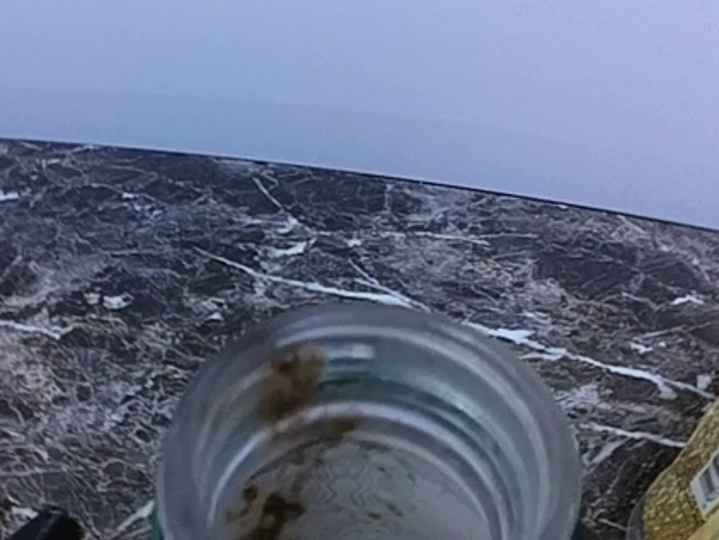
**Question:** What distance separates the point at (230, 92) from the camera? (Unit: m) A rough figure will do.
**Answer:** 0.43

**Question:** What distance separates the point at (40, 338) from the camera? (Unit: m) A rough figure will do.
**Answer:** 0.27

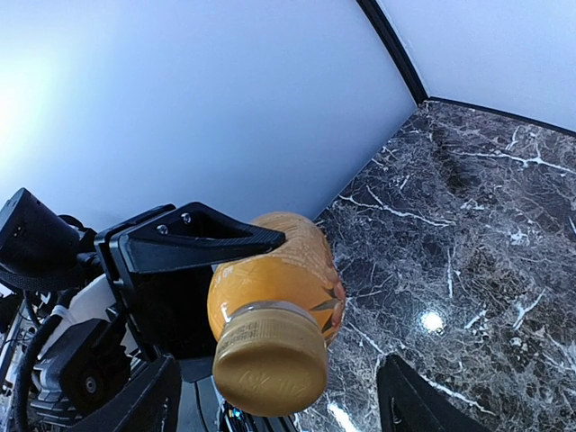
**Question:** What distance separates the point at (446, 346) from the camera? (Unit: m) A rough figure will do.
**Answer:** 0.36

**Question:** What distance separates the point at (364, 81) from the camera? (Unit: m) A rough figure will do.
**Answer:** 0.67

